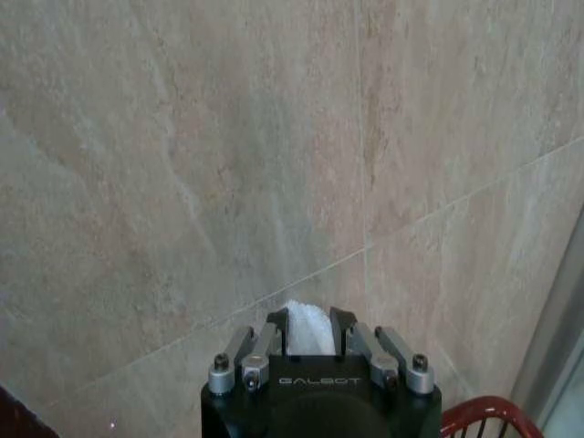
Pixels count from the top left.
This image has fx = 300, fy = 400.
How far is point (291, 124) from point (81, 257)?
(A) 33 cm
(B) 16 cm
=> (B) 16 cm
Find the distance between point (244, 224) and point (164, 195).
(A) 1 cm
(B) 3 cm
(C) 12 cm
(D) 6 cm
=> (D) 6 cm
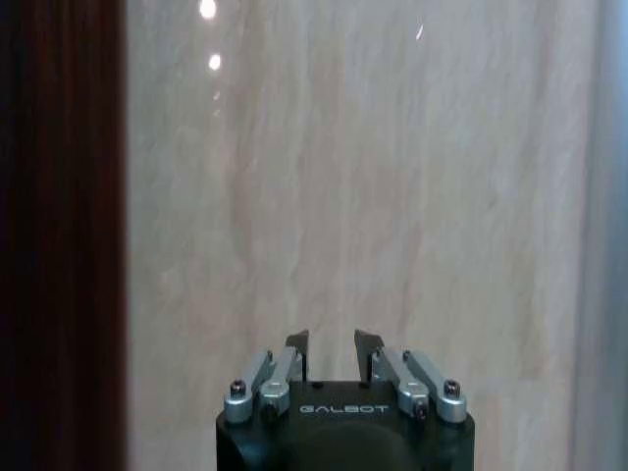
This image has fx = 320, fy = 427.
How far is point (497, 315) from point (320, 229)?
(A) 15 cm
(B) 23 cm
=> (B) 23 cm
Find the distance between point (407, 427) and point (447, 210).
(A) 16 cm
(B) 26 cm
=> (B) 26 cm
